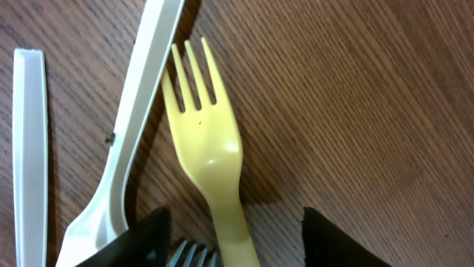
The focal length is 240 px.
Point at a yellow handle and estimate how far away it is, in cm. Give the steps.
Pixel: (235, 244)
Edge pixels: (218, 238), (248, 231)
Size in pixels = sqrt((248 - 218)^2 + (238 - 231)^2) = 31 px
Real size ≈ 1.3 cm
Distance = focal length * real size / size in pixels = 240 * 1.3 / 31 = 10.1 cm
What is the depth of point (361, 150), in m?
0.114
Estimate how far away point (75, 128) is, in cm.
9.0
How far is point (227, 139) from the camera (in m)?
0.095
